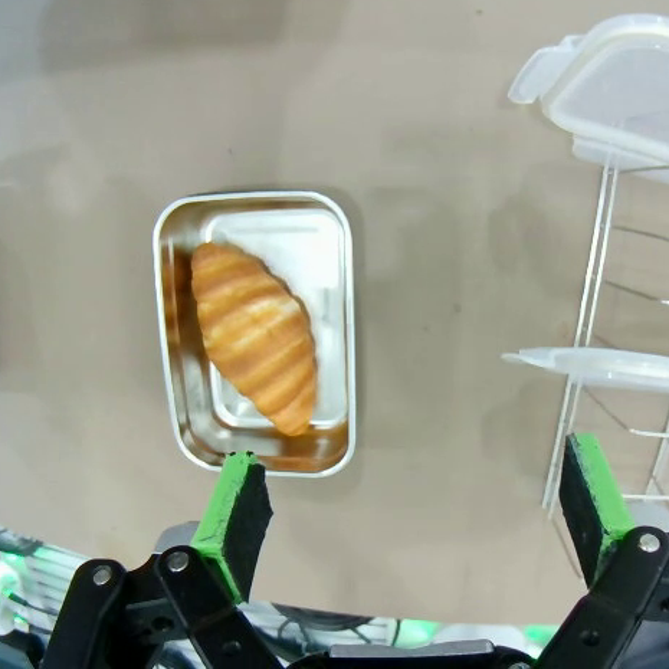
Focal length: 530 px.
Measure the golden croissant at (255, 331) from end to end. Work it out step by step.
Actual size ≈ 12.2 cm
Edge pixels: (191, 268), (316, 392)
Size in pixels = √((316 − 191)² + (392 − 268)²) = 176 px
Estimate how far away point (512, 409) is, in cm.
38.1
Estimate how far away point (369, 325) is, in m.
0.369
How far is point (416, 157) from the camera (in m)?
0.338
